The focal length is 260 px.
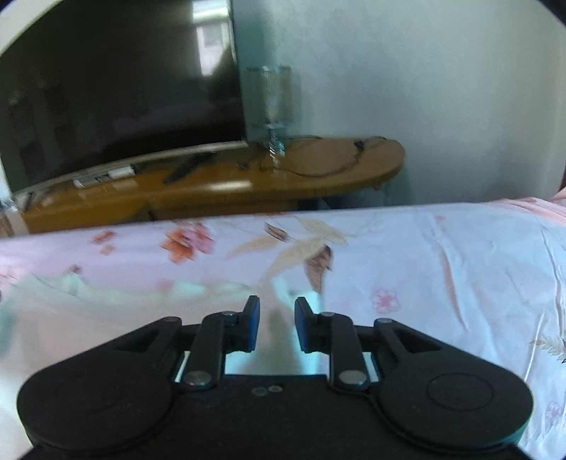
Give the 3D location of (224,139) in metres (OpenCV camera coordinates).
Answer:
(-0.144, -0.281, 0.693)

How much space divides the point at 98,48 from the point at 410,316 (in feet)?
3.161

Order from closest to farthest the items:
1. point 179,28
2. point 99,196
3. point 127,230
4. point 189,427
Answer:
point 189,427 < point 127,230 < point 179,28 < point 99,196

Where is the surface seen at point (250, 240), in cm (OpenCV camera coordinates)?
(-2.8, 0.1, 29.0)

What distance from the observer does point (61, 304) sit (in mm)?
216

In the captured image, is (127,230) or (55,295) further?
(127,230)

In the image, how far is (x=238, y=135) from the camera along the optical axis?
686 mm

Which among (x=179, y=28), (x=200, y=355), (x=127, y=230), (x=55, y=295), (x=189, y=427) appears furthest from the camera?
(x=179, y=28)

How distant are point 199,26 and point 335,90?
53.0 cm

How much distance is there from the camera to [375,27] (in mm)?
667

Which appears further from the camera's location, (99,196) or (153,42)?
(99,196)

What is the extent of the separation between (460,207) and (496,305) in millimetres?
190

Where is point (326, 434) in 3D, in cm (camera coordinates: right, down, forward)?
(1.0, 3.8, 4.0)

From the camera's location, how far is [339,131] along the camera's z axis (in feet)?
2.986

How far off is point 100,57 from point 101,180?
438mm

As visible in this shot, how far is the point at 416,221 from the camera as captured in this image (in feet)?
0.991

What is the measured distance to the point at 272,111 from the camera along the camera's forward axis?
769 millimetres

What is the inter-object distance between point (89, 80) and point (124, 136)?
246 mm

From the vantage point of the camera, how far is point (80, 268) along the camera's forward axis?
0.271 metres

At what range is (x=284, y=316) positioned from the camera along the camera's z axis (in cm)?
20.0

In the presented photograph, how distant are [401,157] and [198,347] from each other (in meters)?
0.827

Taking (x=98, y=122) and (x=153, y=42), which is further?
(x=98, y=122)

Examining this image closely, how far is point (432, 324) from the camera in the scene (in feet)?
0.594
